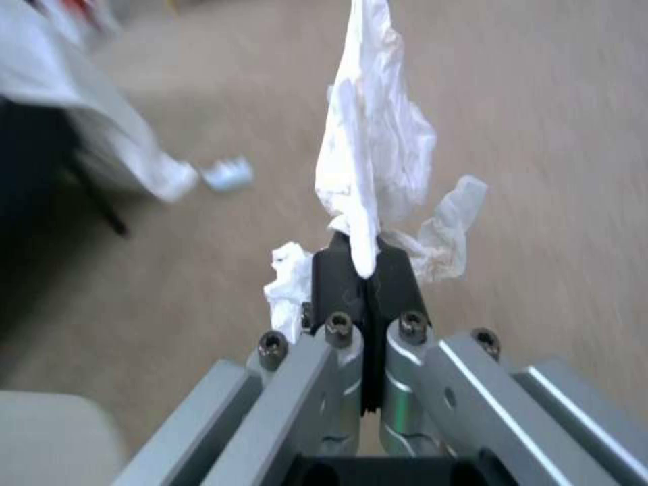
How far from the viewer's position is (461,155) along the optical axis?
0.684m

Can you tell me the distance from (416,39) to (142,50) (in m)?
1.611

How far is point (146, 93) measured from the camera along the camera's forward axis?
1.434 m

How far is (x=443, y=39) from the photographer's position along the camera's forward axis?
0.978 m

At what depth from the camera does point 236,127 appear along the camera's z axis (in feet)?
3.318

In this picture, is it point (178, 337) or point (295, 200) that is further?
point (295, 200)

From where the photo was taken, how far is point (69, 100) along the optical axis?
66.8cm

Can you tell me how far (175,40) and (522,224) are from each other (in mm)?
1860

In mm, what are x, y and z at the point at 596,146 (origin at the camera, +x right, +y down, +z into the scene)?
(503, -136, 604)

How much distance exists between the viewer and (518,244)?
0.536m

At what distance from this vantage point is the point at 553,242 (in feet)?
1.710

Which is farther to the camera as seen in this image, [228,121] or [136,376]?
[228,121]

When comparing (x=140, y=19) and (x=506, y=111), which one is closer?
(x=506, y=111)

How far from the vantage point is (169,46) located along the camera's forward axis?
1.743 metres

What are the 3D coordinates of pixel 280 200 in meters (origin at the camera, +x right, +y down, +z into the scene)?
(-0.101, -0.076, 0.757)

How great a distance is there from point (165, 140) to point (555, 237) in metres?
1.106

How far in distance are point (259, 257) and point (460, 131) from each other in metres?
0.483

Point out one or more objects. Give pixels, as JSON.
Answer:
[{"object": "white tissue", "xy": [374, 154]}]
